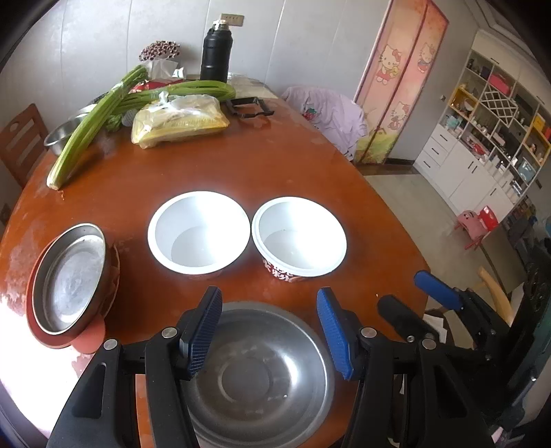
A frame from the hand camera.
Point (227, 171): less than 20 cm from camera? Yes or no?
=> No.
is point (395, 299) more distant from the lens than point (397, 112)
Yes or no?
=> No.
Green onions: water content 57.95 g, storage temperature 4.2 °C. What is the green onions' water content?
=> The green onions' water content is 57.95 g.
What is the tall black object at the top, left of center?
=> It is a black bottle that looks like a thermos.
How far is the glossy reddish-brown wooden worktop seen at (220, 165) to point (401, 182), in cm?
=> 243.2
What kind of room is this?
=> It looks like a home kitchen or dining area with a white shelving cabinet in the background.
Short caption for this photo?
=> Gripper above bowls in a kitchen
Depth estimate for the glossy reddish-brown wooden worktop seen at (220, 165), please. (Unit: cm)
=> 36.5
